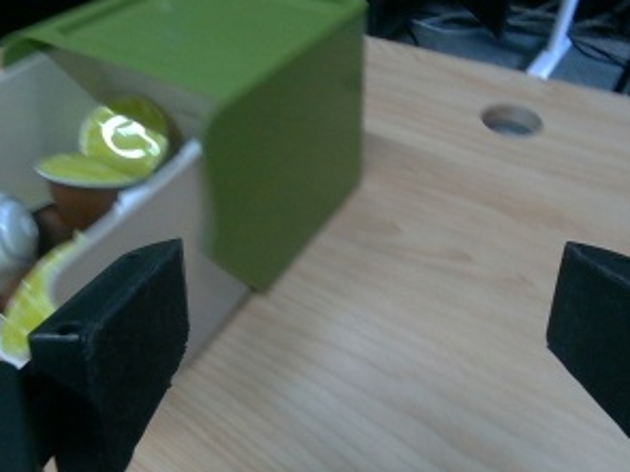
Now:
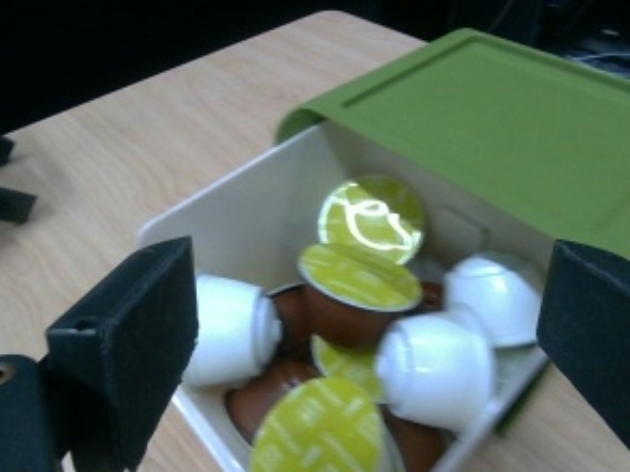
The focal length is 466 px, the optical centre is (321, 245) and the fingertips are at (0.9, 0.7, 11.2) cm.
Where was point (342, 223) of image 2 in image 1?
[100, 141]
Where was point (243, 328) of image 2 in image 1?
out of view
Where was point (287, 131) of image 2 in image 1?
[10, 59]
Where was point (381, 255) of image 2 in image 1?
[136, 161]
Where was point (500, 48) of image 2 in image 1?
out of view
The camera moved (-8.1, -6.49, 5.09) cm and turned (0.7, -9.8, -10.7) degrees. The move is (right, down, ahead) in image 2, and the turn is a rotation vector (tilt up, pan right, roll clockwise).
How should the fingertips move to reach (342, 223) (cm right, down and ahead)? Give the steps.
In image 1: (100, 141)
Lens distortion: small
With the camera's turn undone = (100, 141) rotated by (-0.7, 9.8, 10.7) degrees = (212, 123)
Shift in x = 212 - 342 = -130 px
Pixels from centre = 212 - 321 = -109 px
Depth = (focal length · move right - pixels from centre · move ahead) / shift = (466 · (-8.1) - (-109) · 5.09) / (-130) = (-3774.6 - (-554.81)) / (-130) = -3219.79 / (-130) = 24.8 cm
Right of the camera = (x - centre x) · depth / focal length = (342 - 321) · 24.8 / 466 = 1.1 cm
Down from the camera = (y - centre y) · depth / focal length = (223 - 245) · 24.8 / 466 = -1.2 cm
From the fingertips = (right, down, depth) - fingertips = (1.1, -1.2, 24.8) - (0.9, 0.7, 11.2) = (0.2, -1.9, 13.6) cm
Is that point where the fingertips would close? no
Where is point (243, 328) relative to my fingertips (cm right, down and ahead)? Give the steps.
In image 1: out of view, so can't triangulate
Depth by eye ≈ 18.4 cm
Right of the camera = (x - centre x) · depth / focal length = (243 - 321) · 18.4 / 466 = -3.1 cm
Down from the camera = (y - centre y) · depth / focal length = (328 - 245) · 18.4 / 466 = 3.3 cm
From the fingertips = (right, down, depth) - fingertips = (-3.1, 3.3, 18.4) - (0.9, 0.7, 11.2) = (-4.0, 2.6, 7.2) cm
Is that point where the fingertips would close? no
